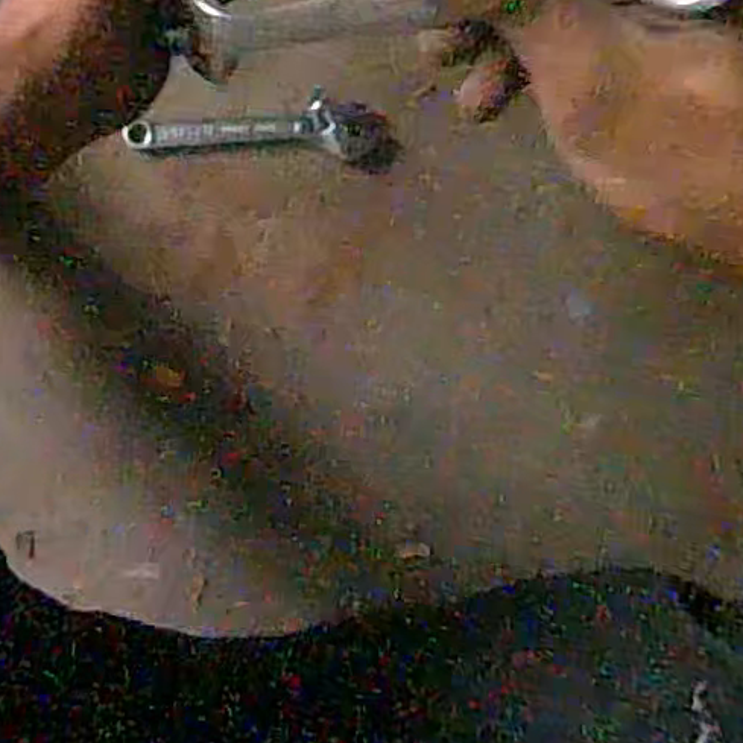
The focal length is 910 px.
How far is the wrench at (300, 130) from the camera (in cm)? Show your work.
Edge pixels: (123, 131), (395, 145)
Actual size across the line of sight: about 16.5 cm
Apparent size = sqrt((395 - 123)^2 + (145 - 131)^2) = 272 px
Distance from the camera = focal length * actual size / apparent size = 910 * 16.5 / 272 = 55.2 cm
